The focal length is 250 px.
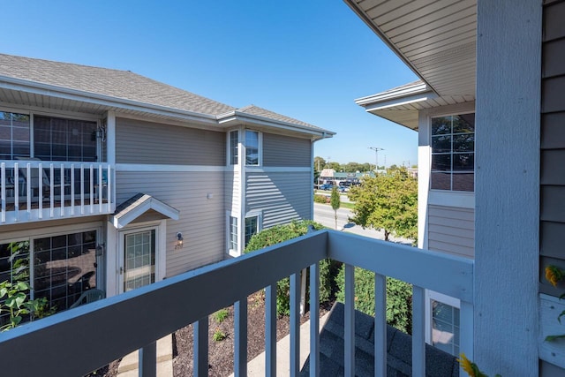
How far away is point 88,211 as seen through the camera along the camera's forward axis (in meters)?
5.18

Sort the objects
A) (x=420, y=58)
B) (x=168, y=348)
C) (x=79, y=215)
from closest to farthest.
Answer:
(x=420, y=58)
(x=168, y=348)
(x=79, y=215)

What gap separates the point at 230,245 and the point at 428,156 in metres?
5.87

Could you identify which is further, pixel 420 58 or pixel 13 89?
pixel 13 89

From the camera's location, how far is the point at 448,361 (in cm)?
117

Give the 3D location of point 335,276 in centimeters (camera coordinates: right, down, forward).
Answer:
(119, 199, 561)

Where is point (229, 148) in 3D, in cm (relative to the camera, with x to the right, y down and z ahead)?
(-163, -123, 768)

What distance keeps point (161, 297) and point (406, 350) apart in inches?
47.7

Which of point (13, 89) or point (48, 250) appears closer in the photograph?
point (13, 89)

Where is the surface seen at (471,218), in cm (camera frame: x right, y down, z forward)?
(303, 48, 397)

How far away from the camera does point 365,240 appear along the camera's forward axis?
1237mm

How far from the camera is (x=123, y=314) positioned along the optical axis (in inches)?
24.9

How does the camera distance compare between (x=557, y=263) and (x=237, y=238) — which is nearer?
(x=557, y=263)

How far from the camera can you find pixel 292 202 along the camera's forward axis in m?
8.82

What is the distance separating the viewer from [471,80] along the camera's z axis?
303cm

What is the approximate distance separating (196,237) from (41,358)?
721 cm

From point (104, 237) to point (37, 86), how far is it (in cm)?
335

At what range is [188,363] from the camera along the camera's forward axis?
153 inches

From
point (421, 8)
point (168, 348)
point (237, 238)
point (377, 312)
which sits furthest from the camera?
point (237, 238)

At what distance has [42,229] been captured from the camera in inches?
204

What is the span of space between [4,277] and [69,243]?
44.5 inches

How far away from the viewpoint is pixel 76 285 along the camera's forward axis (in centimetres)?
566

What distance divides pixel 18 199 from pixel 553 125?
6687 millimetres
